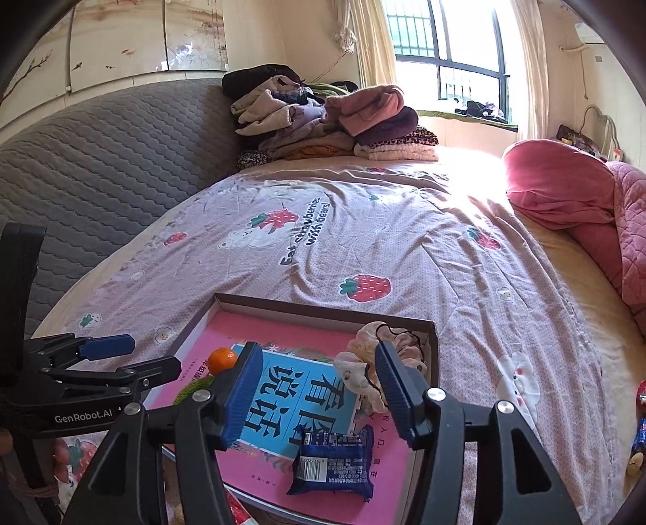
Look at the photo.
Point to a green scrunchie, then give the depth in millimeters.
No green scrunchie visible

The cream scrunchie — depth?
196 mm

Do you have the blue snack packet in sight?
Yes

